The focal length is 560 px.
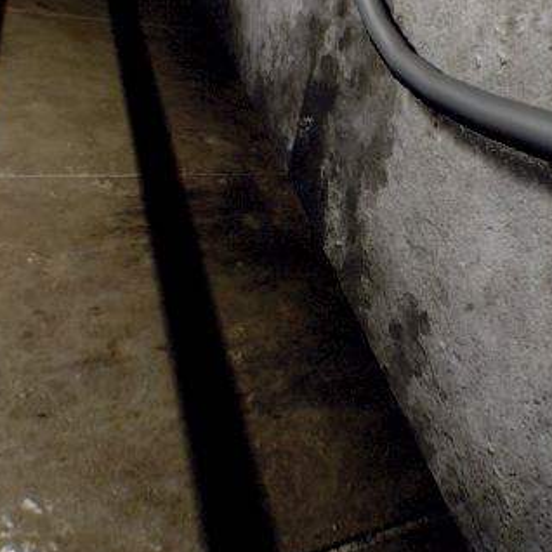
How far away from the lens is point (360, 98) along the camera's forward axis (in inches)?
56.4

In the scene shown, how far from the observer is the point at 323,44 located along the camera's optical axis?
1.62 meters

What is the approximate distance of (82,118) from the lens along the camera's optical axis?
2.07 meters

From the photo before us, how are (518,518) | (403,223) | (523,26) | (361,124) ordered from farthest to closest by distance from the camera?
(361,124)
(403,223)
(518,518)
(523,26)

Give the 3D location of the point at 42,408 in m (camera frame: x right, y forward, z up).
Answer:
(-0.46, 1.29, -0.26)

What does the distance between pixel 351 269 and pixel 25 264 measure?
0.84 metres

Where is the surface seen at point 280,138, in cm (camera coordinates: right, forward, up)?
(3, 208, 53)

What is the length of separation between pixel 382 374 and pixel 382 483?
0.95ft

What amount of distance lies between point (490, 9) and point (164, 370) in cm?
105

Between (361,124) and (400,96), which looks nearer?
(400,96)

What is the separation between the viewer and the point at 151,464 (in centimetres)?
123

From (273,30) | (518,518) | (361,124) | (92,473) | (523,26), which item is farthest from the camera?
(273,30)

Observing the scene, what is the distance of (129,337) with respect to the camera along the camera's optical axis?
1441mm

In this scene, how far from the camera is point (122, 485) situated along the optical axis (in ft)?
3.93

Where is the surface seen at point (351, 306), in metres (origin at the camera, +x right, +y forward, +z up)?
(0.23, 1.62, -0.08)

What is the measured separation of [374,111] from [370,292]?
0.48 meters

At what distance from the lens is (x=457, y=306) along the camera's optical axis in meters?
1.12

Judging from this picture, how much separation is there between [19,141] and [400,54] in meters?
1.37

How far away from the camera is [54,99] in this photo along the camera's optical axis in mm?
2127

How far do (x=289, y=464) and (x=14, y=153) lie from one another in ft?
4.26

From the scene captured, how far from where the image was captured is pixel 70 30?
8.37ft

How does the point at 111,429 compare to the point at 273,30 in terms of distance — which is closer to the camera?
the point at 111,429
